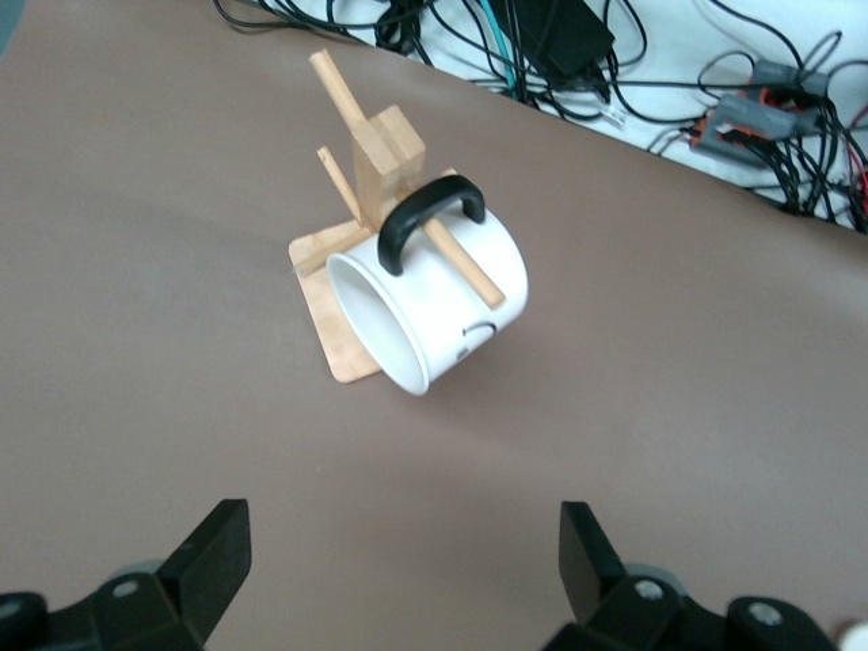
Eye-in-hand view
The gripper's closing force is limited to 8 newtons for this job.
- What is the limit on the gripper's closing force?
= 8 newtons
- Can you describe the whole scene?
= A wooden stand with pegs sits on a plain brownish surface, with a white mug hanging from one of its pegs. Tangled cables and some dark and grey electronic-looking parts lie on a white area at the top right. Black parts of a gripper show at the bottom left and bottom right.
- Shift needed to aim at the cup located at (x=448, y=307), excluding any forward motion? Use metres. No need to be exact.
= right by 0.02 and up by 0.06
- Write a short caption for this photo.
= A white mug with a black handle hangs on a wooden mug stand between two dark gripper parts.
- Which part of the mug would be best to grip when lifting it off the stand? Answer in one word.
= Handle
